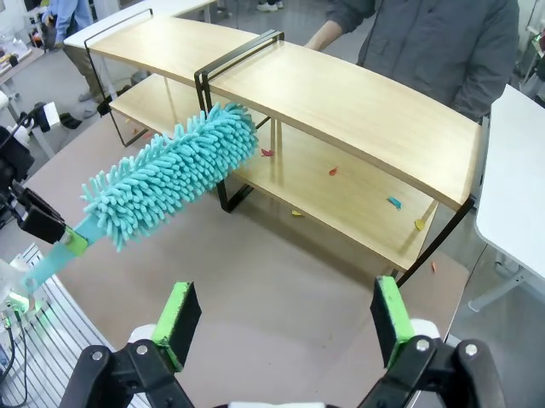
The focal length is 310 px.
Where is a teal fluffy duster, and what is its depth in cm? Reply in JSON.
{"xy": [131, 199], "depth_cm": 35.8}
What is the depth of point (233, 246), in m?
0.659
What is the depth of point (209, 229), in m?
0.685
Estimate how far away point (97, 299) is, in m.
0.577
